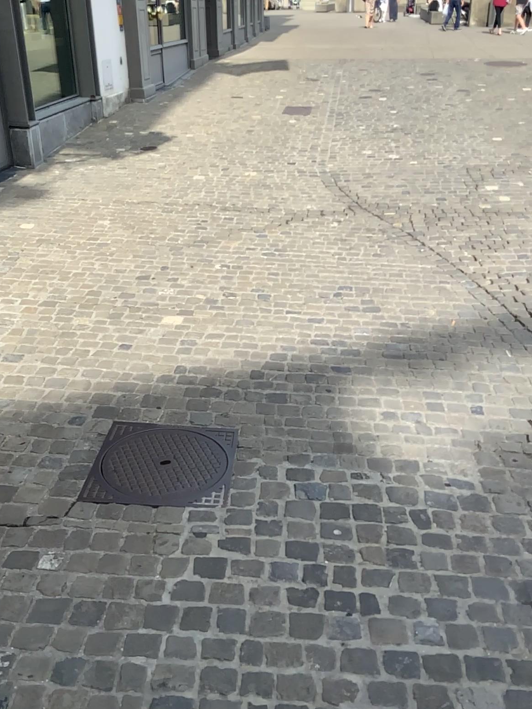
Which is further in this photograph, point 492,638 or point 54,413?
point 54,413

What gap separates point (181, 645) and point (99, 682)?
228 millimetres

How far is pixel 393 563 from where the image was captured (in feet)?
7.28

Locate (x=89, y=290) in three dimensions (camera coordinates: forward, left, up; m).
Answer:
(4.18, 1.02, 0.37)

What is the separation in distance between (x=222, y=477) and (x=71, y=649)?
0.87 m

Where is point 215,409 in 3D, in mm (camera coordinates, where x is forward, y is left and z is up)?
(3031, 212, -231)

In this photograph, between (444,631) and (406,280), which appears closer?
(444,631)

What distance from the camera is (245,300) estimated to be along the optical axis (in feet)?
13.5

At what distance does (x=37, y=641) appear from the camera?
1.90m

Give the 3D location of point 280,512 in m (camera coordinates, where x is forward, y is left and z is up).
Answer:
(2.43, -0.05, -0.53)

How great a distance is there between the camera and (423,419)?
3001 mm

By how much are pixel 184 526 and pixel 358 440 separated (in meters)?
0.83

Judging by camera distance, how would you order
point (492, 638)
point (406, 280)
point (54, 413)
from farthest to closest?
point (406, 280)
point (54, 413)
point (492, 638)

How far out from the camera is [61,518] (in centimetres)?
237

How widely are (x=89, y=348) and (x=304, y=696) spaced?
85.2 inches

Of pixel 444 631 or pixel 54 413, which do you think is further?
pixel 54 413

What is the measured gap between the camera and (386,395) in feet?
10.4

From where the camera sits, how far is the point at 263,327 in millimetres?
3803

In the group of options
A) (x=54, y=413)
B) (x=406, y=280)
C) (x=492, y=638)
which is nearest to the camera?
(x=492, y=638)

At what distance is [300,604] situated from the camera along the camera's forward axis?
2.05 meters

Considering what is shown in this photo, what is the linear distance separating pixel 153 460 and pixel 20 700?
106 centimetres

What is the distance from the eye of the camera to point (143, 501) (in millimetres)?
2463

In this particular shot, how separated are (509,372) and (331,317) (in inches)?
39.1
